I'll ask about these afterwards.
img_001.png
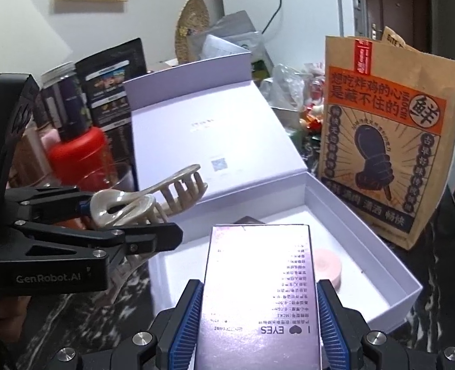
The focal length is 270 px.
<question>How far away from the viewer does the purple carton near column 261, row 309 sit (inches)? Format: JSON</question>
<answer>{"answer_in": 3.9}</answer>
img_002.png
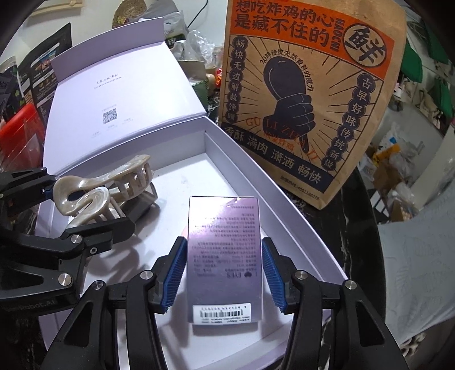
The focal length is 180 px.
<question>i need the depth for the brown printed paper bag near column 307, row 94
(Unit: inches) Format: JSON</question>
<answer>{"answer_in": 4.5}</answer>
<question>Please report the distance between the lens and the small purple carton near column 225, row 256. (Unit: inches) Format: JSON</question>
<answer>{"answer_in": 4.1}</answer>
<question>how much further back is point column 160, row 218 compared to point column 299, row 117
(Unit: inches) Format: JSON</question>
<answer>{"answer_in": 1.4}</answer>
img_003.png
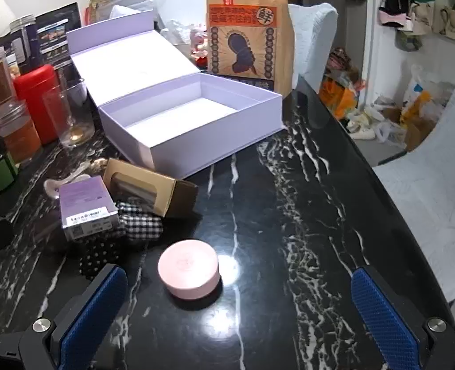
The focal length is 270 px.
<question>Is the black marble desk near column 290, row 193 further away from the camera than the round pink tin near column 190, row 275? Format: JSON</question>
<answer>{"answer": true}</answer>
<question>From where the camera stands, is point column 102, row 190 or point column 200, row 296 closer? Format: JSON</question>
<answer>{"answer": "point column 200, row 296"}</answer>
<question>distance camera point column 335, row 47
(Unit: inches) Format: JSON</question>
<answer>{"answer_in": 92.7}</answer>
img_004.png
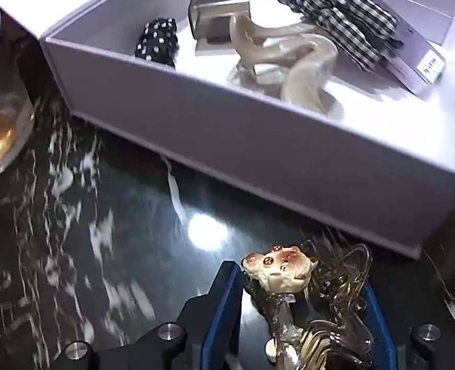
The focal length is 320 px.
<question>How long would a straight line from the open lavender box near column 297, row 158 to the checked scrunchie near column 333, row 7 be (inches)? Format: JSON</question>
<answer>{"answer_in": 4.6}</answer>
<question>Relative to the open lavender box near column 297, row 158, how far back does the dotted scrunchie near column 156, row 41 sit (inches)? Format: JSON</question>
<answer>{"answer_in": 2.9}</answer>
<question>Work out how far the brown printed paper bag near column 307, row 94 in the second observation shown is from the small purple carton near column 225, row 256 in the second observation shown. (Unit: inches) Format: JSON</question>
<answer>{"answer_in": 5.5}</answer>
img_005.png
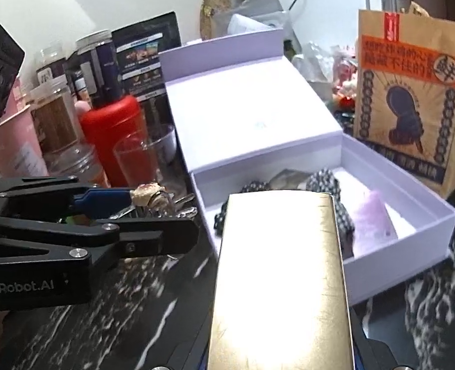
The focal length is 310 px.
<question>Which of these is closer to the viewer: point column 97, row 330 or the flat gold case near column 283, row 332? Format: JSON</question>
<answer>{"answer": "flat gold case near column 283, row 332"}</answer>
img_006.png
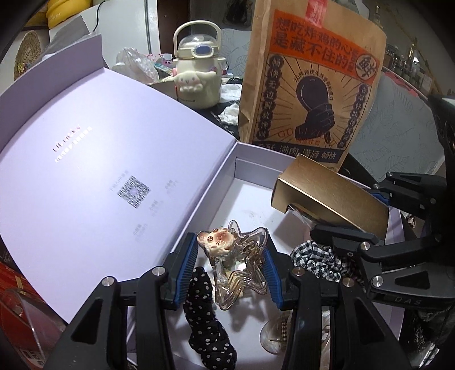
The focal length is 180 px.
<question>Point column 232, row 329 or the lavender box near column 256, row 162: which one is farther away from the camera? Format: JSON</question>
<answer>{"answer": "lavender box near column 256, row 162"}</answer>
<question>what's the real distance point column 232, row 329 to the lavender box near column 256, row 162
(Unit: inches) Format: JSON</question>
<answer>{"answer_in": 6.8}</answer>
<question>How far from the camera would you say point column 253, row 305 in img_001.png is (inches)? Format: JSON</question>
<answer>{"answer_in": 4.0}</answer>
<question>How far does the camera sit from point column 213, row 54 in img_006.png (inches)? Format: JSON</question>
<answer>{"answer_in": 9.5}</answer>
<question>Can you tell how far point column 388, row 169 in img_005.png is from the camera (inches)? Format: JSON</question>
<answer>{"answer_in": 12.8}</answer>
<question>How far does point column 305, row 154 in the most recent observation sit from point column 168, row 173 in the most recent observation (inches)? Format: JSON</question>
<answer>{"answer_in": 6.6}</answer>
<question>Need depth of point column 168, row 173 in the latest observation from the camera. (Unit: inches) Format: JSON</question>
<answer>{"answer_in": 5.1}</answer>
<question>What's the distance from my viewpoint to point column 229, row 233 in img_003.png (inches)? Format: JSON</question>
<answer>{"answer_in": 10.3}</answer>
